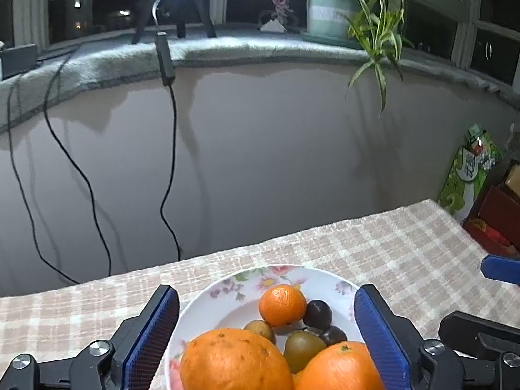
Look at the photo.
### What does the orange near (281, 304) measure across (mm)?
About 37 mm

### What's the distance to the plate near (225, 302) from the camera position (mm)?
About 234 mm

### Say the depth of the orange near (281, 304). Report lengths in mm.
About 215 mm

